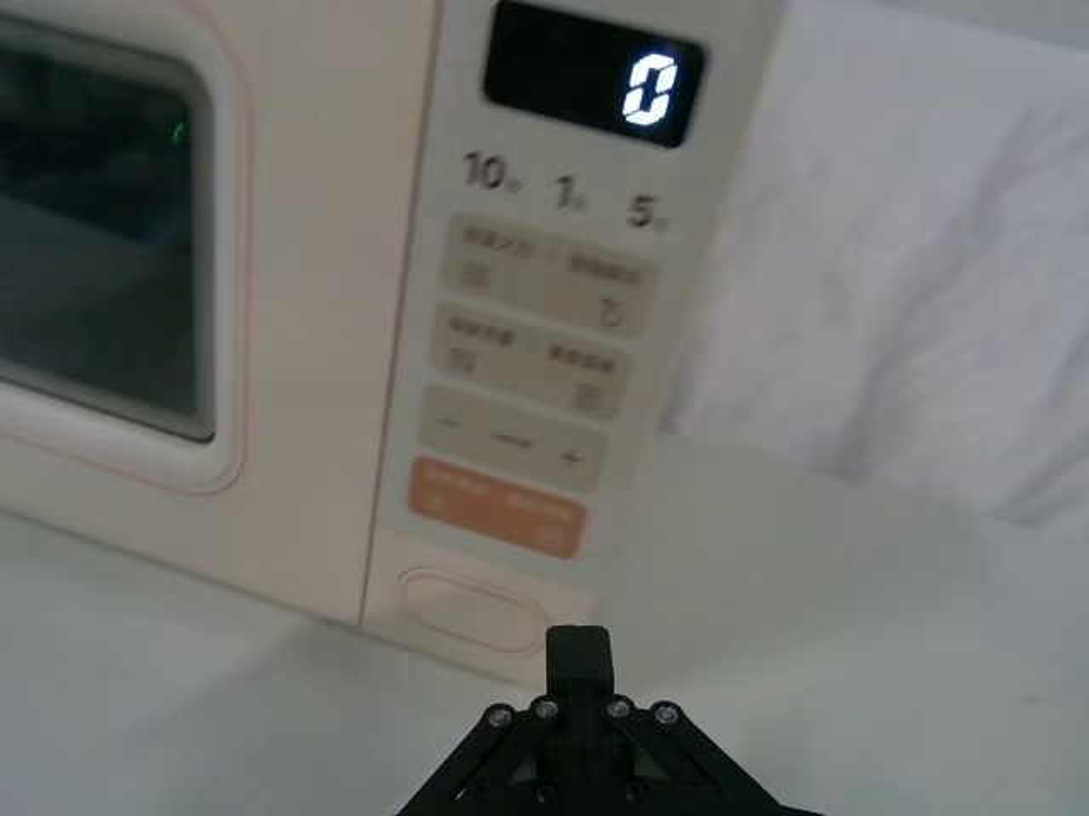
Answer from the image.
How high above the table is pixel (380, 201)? 17.4 cm.
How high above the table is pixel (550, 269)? 16.8 cm.
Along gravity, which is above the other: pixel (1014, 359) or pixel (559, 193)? Pixel (559, 193).
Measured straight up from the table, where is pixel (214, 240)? 15.0 cm.
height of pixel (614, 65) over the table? 22.0 cm.
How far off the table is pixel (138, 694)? 0.0 cm.
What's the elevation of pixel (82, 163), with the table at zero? 16.2 cm.
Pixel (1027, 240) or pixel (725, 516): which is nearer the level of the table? Pixel (725, 516).
